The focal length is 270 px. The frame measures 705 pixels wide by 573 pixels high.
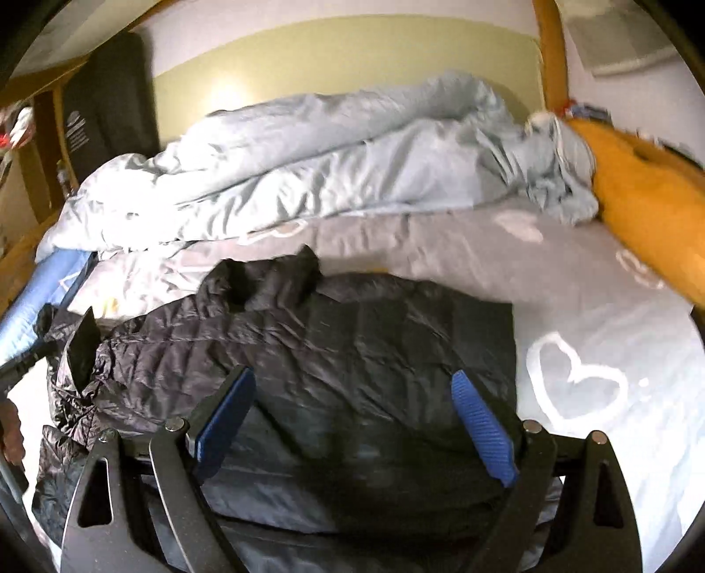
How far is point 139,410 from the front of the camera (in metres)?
0.210

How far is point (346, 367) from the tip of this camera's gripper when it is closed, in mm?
107

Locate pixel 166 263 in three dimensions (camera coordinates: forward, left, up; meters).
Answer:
(0.503, 0.413, 0.069)

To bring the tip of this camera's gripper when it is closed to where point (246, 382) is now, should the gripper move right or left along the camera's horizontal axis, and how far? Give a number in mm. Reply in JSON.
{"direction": "left", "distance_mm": 43}

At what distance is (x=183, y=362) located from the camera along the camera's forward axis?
26.2cm

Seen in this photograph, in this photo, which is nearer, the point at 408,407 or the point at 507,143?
the point at 408,407

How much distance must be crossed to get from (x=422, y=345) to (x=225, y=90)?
95.2 centimetres

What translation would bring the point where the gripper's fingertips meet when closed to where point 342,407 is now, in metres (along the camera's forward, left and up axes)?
(0.078, 0.008, -0.055)

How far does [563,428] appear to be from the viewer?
16.0 cm

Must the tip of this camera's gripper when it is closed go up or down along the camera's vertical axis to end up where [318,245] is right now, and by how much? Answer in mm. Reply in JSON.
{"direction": "up", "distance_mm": 119}

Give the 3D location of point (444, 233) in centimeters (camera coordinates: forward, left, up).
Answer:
(43.9, -16.1, 10.5)

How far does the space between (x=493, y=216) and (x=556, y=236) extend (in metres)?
0.138

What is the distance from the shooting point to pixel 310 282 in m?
0.319

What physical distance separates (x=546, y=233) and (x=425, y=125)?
330 mm

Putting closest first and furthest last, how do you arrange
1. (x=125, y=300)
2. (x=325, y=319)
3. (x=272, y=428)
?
(x=272, y=428) < (x=325, y=319) < (x=125, y=300)

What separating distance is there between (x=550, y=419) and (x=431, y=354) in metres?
0.132

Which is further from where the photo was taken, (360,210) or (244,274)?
(360,210)

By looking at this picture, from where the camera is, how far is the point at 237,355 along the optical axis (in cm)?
26.0

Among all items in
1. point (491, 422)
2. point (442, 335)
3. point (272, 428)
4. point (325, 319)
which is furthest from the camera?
point (325, 319)

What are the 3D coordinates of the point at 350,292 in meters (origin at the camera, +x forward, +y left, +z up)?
(0.303, 0.000, 0.002)

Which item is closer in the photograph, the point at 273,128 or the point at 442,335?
the point at 442,335

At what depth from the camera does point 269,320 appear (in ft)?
0.938

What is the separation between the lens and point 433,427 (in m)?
0.184

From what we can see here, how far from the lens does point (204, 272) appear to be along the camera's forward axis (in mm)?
457

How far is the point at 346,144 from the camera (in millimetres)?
501

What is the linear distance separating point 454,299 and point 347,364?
0.131m

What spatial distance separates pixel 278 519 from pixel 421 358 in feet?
0.579
